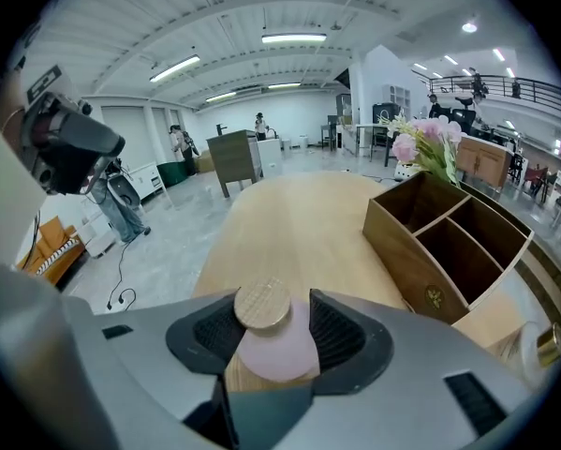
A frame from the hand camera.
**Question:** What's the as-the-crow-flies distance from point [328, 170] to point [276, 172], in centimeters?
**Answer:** 95.5 cm.

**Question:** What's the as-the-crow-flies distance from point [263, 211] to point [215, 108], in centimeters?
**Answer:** 669.5 cm.

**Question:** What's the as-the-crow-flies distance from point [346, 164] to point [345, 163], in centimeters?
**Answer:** 11.3 cm.

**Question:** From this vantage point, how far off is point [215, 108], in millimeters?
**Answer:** 4408 mm.

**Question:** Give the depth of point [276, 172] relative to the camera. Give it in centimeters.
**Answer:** 259.7 cm.

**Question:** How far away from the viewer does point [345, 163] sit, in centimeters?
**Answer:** 258.4 cm.

